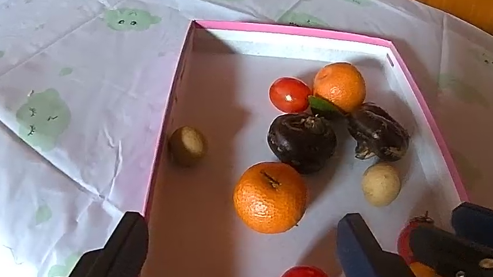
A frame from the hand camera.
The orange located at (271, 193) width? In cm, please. 4cm
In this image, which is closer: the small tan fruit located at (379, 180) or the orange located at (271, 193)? the orange
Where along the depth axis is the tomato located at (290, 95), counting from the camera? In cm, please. 25cm
